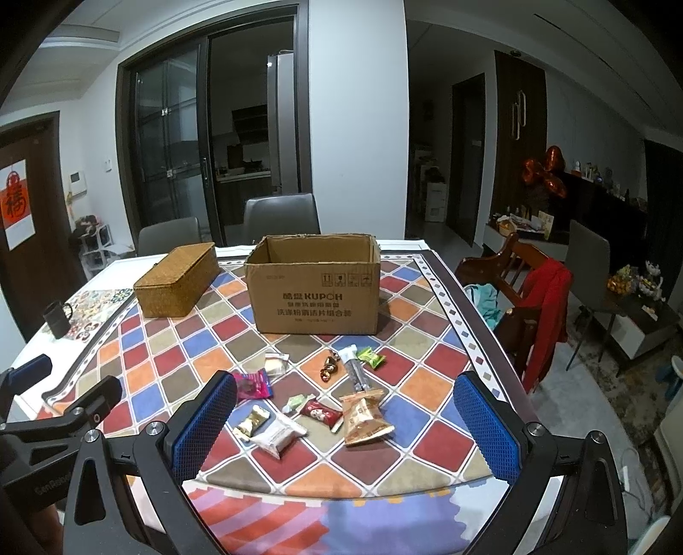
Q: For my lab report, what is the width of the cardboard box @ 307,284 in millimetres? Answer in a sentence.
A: In reality, the cardboard box @ 307,284 is 227 millimetres wide.
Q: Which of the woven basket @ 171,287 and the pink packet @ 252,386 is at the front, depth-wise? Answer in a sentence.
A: Out of the woven basket @ 171,287 and the pink packet @ 252,386, closest to the camera is the pink packet.
